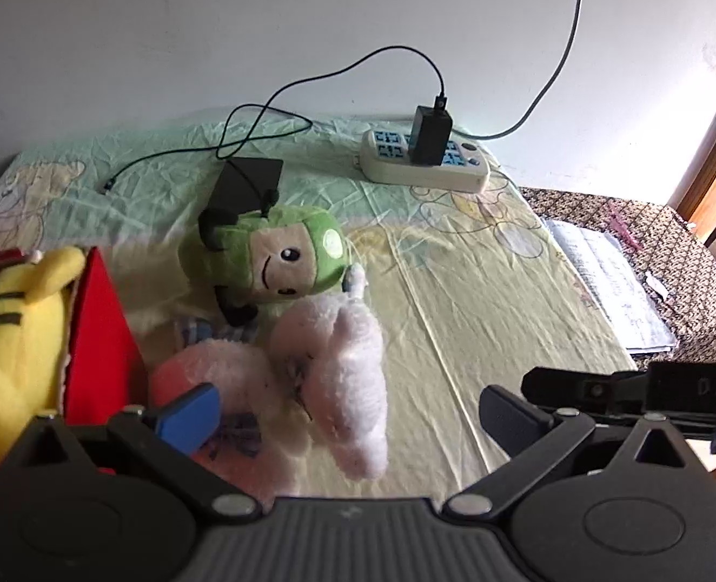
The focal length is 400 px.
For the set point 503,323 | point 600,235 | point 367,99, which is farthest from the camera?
point 600,235

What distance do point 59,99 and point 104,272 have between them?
0.480m

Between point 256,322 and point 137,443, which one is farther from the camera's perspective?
point 256,322

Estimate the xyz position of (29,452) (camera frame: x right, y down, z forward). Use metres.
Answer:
(-0.072, 0.036, 0.061)

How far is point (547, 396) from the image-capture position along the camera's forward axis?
15.7 centimetres

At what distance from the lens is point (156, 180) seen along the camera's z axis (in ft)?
1.420

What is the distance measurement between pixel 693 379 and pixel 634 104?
908 mm

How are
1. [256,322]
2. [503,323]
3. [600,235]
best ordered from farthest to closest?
[600,235] → [503,323] → [256,322]

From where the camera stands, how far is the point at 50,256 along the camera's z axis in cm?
13.8

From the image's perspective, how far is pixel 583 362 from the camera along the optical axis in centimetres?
35.0

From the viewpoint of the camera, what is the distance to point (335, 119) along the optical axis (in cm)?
59.5

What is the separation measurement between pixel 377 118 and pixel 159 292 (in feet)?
1.521

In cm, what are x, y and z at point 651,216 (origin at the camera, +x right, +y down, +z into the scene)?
(81.6, -20.7, 89.2)

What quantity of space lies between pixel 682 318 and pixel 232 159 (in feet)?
2.827

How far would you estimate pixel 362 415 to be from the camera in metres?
0.190

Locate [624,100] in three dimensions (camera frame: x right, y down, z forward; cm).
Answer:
(59.0, -42.0, 67.7)

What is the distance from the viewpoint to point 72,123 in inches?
18.50

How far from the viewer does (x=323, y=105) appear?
0.585 metres

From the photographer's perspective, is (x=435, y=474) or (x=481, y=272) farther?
(x=481, y=272)

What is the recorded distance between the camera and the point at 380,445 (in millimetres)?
197

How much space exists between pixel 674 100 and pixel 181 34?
106.6 centimetres

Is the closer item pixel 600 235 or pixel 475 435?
pixel 475 435

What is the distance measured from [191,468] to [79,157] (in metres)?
0.569
